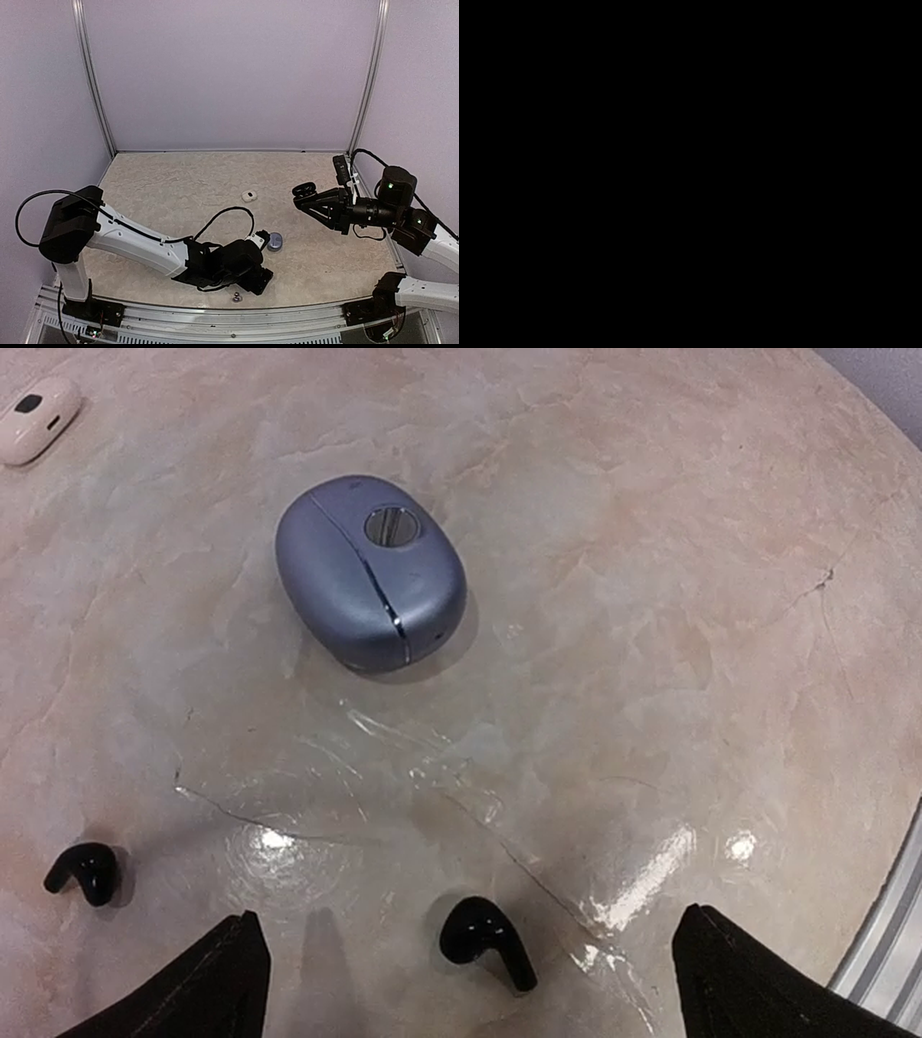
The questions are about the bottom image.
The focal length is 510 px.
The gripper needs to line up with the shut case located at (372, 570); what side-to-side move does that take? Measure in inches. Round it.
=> Left 1 inch
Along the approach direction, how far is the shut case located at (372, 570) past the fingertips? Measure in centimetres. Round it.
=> Approx. 7 centimetres
